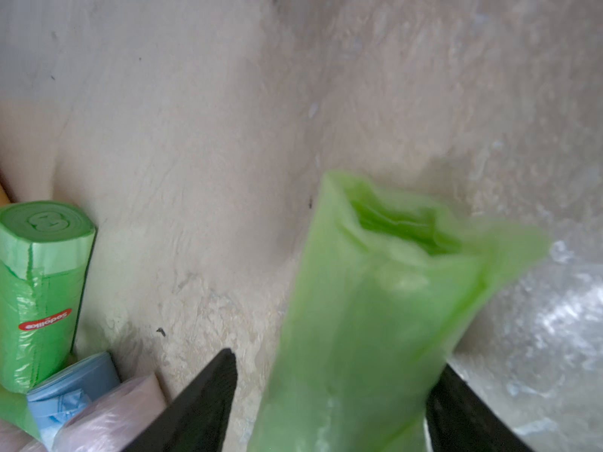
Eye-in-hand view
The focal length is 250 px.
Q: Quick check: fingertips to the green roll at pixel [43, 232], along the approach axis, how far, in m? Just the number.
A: 0.078
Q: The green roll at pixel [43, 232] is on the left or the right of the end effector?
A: left
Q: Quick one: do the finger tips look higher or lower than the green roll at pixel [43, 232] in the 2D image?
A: lower
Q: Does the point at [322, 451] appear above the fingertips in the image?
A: no
